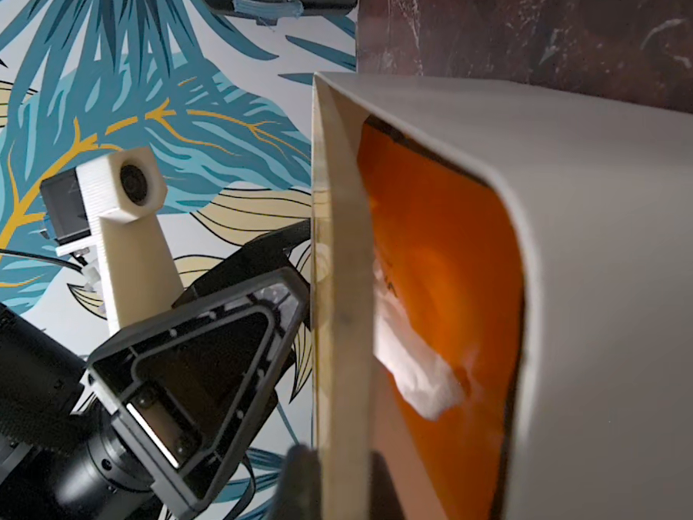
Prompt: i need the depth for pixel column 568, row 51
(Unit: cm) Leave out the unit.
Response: 19.7

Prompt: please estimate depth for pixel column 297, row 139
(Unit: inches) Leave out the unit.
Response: 25.4

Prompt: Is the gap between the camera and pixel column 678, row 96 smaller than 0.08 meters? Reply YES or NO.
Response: NO

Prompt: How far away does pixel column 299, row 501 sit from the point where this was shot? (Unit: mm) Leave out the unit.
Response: 85

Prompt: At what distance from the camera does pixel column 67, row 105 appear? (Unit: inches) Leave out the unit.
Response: 23.1

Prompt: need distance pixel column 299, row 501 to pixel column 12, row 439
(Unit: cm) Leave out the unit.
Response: 23.6

